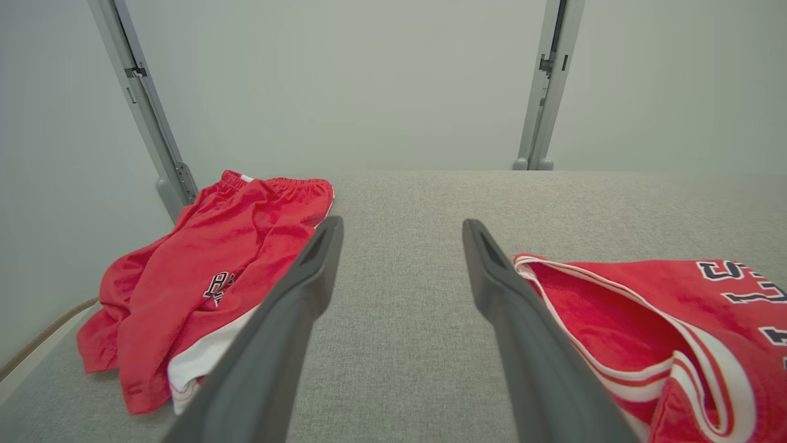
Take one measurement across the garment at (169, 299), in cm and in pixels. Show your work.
Actual size ~ 24.8 cm
Endpoints: (102, 370), (286, 179)
Size in pixels = sqrt((286 - 102)**2 + (370 - 179)**2) = 265 px
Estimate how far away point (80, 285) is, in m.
0.54
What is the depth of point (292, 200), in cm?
36.8
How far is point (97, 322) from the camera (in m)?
0.22
